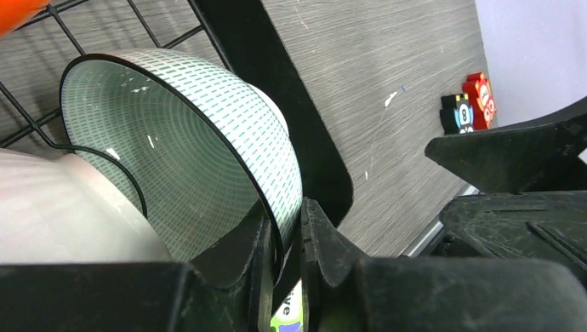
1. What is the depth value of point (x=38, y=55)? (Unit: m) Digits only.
0.174
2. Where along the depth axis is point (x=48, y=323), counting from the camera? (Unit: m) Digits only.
0.031
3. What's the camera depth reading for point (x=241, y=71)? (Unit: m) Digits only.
0.216
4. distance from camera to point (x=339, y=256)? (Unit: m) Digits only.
0.086
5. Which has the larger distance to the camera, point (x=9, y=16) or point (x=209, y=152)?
point (x=209, y=152)
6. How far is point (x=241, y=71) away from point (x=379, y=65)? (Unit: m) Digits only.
0.196
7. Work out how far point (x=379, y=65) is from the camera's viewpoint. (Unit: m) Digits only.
0.366
